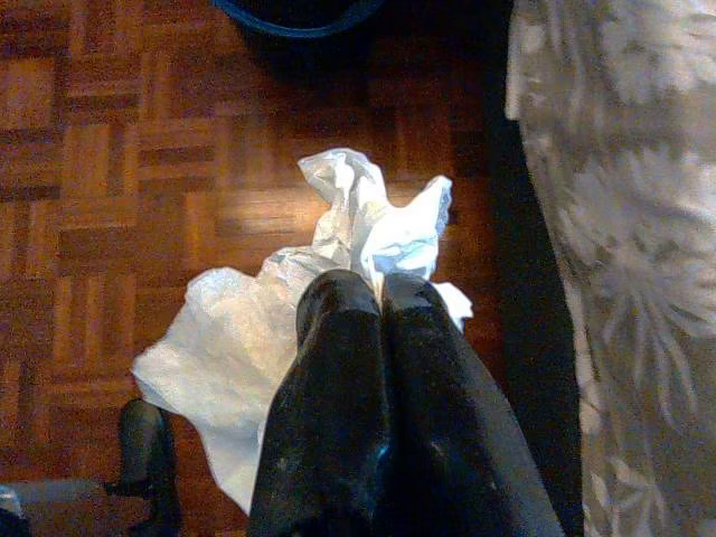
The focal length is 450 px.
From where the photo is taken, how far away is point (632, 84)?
25.9cm

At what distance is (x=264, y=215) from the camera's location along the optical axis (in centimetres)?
69.1

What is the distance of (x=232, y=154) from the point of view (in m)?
0.70

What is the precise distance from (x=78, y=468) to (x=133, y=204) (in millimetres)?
397

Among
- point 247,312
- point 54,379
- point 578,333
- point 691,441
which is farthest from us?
point 54,379

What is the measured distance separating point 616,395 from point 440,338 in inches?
12.66

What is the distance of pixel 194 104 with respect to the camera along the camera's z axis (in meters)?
0.71

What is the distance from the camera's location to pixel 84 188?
2.303 feet

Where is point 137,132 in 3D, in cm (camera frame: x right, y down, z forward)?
(-35.6, -21.4, 70.9)

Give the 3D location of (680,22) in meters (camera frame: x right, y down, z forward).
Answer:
(0.171, -0.129, 0.236)

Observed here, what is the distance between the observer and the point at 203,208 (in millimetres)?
689

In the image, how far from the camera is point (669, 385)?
0.865ft

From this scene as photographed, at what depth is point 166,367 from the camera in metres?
0.12

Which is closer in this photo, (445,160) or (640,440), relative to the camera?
(640,440)

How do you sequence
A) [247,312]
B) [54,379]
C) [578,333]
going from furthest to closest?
[54,379] → [578,333] → [247,312]

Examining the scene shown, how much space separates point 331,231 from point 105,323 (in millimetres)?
673

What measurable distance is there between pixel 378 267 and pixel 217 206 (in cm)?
62.2

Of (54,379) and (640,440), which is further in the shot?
(54,379)

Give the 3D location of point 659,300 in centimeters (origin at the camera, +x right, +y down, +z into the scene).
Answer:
(17.5, 2.0, 25.8)

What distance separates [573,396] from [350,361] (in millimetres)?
391

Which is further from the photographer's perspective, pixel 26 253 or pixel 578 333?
pixel 26 253

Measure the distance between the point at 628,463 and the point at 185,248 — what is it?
609 millimetres

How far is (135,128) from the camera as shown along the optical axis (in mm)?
710
